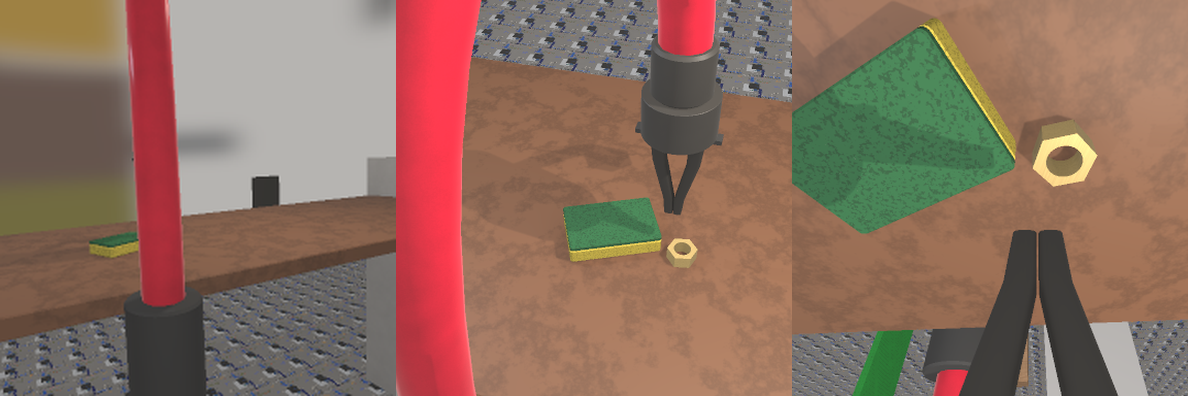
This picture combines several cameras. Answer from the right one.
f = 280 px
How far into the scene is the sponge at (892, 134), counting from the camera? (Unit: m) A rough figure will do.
It's about 0.14 m away.

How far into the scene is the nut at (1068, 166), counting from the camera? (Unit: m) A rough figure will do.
It's about 0.17 m away.

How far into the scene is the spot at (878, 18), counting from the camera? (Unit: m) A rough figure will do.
It's about 0.14 m away.

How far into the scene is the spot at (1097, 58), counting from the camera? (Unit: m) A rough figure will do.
It's about 0.13 m away.

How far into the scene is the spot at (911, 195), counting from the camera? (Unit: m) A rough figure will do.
It's about 0.17 m away.

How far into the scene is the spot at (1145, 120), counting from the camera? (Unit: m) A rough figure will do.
It's about 0.15 m away.

